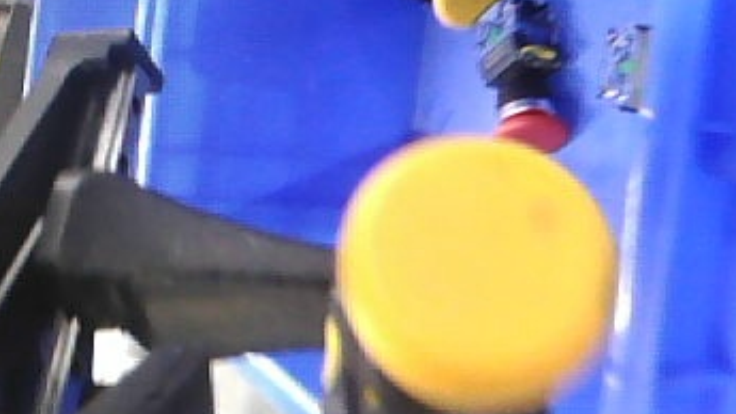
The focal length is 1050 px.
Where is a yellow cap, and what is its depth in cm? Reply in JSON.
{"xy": [476, 252], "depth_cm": 14.5}
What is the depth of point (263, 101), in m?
0.60
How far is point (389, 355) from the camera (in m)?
0.14
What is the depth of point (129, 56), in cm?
23.8
